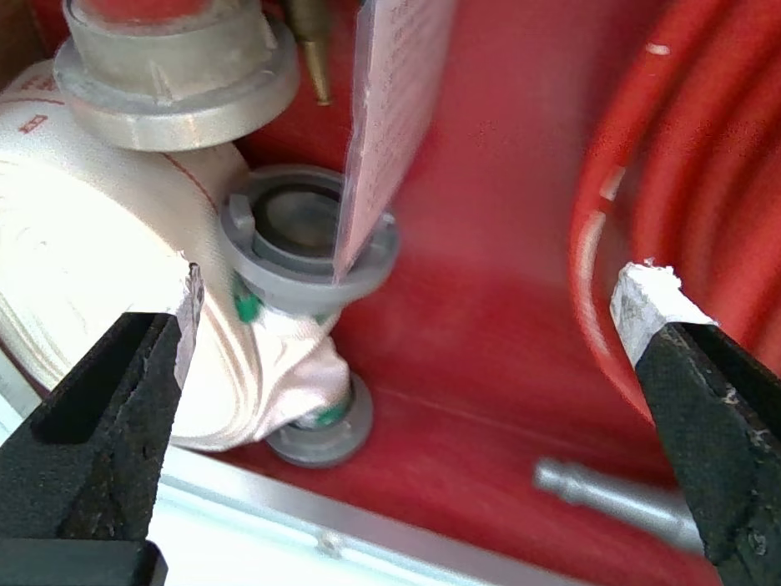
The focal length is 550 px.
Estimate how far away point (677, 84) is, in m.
0.203
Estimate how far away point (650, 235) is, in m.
0.241
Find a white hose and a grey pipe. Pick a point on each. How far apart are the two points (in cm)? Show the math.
White hose: pixel (62, 218), depth ≈ 28.2 cm
Grey pipe: pixel (649, 507), depth ≈ 43.2 cm
Offset in the image plane ≈ 43.5 cm
Depth offset = 43.2 − 28.2 = 15.0 cm
Distance = √(offset in the image plane² + depth offset²) = √(43.5² + 15.0²) = 46.0 cm
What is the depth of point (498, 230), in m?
0.363
